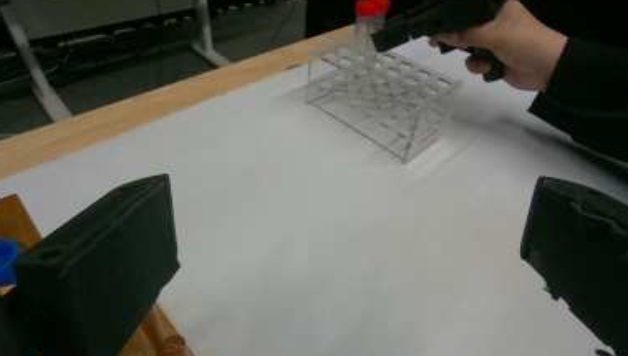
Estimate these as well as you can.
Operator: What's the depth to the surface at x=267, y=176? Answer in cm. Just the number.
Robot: 35.5
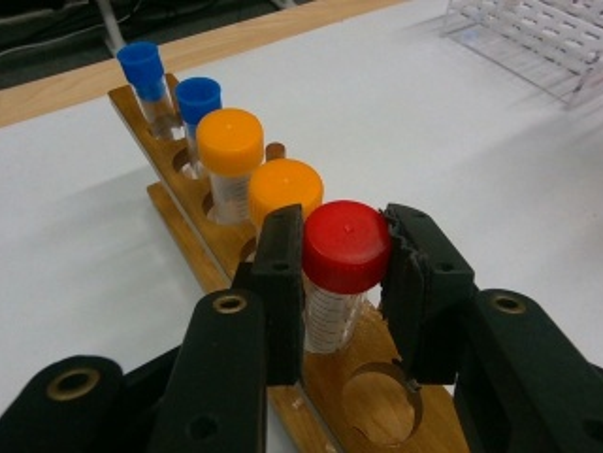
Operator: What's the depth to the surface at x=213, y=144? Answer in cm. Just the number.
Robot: 12.6
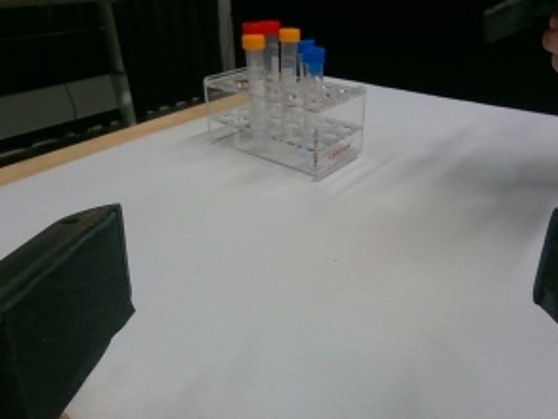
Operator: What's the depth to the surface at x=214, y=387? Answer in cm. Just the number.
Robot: 20.8
